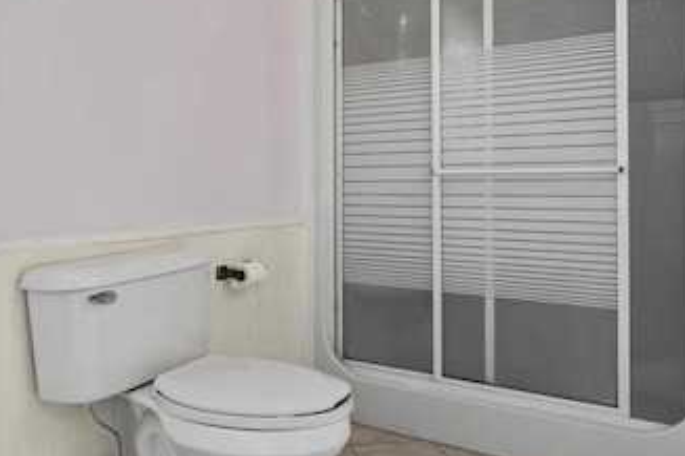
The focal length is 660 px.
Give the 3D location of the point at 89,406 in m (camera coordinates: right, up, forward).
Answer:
(-0.65, -0.46, 1.66)

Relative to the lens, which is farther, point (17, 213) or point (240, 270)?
point (240, 270)

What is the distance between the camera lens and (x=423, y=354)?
246 cm

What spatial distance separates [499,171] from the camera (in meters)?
2.24

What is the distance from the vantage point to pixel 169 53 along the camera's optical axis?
1879 mm

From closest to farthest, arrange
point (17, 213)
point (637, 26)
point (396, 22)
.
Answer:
point (17, 213) < point (637, 26) < point (396, 22)

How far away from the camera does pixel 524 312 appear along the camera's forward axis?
226 centimetres

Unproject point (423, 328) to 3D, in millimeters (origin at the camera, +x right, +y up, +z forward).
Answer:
(283, -359, 2452)

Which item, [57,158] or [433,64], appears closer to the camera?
[57,158]

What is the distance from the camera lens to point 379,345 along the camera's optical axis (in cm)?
255

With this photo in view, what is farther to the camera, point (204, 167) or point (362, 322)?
point (362, 322)

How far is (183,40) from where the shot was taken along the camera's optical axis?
6.35ft

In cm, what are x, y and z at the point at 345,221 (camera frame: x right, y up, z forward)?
(0, 3, 259)

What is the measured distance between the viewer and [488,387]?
232cm

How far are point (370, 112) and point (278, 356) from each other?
0.98 m

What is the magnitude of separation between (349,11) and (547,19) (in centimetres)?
76

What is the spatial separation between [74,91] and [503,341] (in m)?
1.58

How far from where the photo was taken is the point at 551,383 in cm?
223

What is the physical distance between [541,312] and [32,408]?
1.54 metres

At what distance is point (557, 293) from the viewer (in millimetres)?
2188

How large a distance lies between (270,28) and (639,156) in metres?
1.30

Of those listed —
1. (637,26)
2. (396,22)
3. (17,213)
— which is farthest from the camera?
(396,22)

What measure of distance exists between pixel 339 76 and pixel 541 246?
980 millimetres
